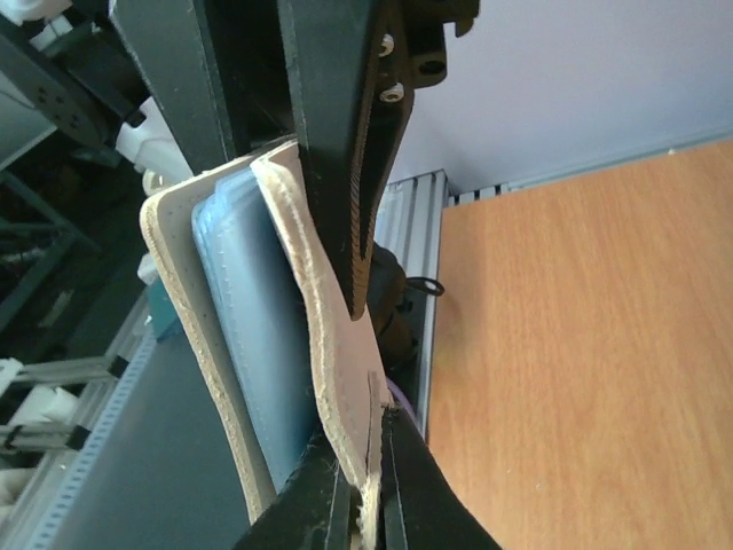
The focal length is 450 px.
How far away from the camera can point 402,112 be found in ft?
0.419

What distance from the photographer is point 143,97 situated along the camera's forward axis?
317 mm

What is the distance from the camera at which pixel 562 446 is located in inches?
14.35

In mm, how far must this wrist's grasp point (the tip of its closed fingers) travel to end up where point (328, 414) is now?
26

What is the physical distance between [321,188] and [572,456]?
0.356 m

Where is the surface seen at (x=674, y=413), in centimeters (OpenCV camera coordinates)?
(24.0, 10.9, 34.3)

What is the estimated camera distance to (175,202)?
2.96 inches

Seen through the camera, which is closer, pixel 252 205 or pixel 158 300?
pixel 252 205

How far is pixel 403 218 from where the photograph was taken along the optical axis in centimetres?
65.4

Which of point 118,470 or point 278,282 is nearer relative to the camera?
point 278,282

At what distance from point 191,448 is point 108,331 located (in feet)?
7.517

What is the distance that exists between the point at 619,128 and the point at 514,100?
0.144 metres

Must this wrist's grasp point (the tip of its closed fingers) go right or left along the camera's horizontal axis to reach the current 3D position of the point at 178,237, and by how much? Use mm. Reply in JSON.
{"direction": "left", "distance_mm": 32}

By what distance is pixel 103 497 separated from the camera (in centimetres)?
54.8

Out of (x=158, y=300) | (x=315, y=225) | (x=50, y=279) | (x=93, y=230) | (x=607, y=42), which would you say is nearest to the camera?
(x=315, y=225)

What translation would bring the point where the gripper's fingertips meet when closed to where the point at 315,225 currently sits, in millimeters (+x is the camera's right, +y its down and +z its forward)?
(-11, -44, 1)

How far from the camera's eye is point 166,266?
0.246 ft

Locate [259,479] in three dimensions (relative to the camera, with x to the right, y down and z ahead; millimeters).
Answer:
(-20, 41, 87)

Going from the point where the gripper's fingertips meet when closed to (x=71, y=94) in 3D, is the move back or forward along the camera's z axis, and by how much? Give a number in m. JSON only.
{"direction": "forward", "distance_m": 0.193}

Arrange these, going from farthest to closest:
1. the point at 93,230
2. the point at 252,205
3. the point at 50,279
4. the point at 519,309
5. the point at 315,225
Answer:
the point at 93,230 → the point at 50,279 → the point at 519,309 → the point at 315,225 → the point at 252,205

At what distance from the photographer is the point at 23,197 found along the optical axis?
9.823 ft

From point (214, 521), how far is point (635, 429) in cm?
40.4

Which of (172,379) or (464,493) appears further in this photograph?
(172,379)

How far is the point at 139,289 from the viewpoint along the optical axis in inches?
103.92

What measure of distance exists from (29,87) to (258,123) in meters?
0.272

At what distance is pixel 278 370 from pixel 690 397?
1.268 feet

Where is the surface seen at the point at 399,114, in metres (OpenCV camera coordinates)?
(0.010, -0.045, 0.127)
